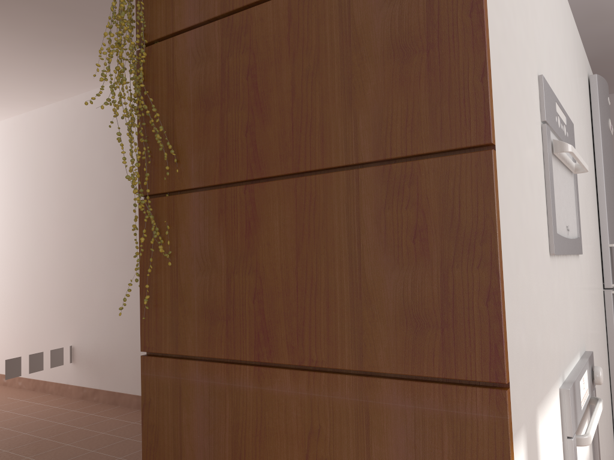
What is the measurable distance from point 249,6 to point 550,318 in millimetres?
1014

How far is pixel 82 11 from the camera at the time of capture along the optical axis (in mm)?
3025

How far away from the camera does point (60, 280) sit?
448 centimetres

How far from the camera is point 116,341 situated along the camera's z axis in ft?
13.3

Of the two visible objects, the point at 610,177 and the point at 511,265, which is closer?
the point at 511,265

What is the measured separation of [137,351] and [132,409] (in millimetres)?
421

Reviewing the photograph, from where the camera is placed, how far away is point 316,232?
108 cm

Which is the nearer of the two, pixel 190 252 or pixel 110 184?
pixel 190 252

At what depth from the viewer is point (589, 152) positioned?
2.40m

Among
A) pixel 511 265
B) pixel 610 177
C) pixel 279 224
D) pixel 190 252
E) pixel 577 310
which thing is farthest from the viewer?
pixel 610 177

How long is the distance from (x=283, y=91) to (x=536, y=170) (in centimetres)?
61

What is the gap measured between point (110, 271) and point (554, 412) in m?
3.58

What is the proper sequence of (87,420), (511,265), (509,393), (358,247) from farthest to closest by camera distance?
(87,420)
(358,247)
(511,265)
(509,393)

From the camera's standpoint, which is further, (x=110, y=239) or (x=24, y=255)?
(x=24, y=255)

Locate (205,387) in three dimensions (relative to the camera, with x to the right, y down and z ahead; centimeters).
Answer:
(-24, 37, 123)

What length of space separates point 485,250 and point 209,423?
0.74 m

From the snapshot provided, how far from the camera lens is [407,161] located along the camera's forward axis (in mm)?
1000

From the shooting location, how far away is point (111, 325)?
13.5 feet

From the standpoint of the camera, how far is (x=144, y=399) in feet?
4.41

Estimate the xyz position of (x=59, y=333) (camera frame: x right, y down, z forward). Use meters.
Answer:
(-2.08, 0.87, 4.46)

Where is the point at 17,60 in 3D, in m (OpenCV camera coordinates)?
(-2.00, -1.18, 3.68)

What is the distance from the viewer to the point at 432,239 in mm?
948

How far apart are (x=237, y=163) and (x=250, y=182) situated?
0.05 m
